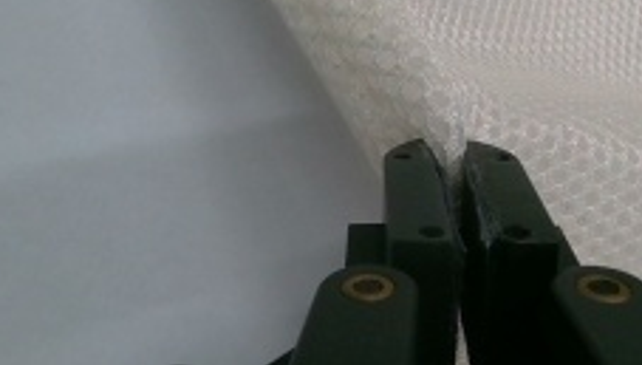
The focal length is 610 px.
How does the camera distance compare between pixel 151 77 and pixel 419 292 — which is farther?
pixel 151 77

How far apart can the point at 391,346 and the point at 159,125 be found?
0.315 feet

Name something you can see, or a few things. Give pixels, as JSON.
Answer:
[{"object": "mesh", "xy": [578, 58]}]

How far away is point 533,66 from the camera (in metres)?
0.180

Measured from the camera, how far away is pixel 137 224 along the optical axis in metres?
0.135

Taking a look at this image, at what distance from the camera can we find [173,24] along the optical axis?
153 mm

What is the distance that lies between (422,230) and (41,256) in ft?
0.270

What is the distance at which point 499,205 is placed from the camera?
87mm

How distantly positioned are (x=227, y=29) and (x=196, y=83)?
18mm

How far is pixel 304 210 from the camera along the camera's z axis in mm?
148

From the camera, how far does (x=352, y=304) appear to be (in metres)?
0.071

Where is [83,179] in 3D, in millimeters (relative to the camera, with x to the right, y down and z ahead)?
(-50, -1, 135)

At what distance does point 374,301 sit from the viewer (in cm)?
7.1

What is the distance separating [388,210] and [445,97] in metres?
0.045

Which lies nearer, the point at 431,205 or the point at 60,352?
the point at 431,205

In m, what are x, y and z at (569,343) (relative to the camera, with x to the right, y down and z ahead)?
(0.027, 0.018, 0.065)

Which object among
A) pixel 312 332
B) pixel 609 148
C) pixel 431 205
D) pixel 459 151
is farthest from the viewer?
pixel 609 148

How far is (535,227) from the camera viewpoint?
0.265 ft
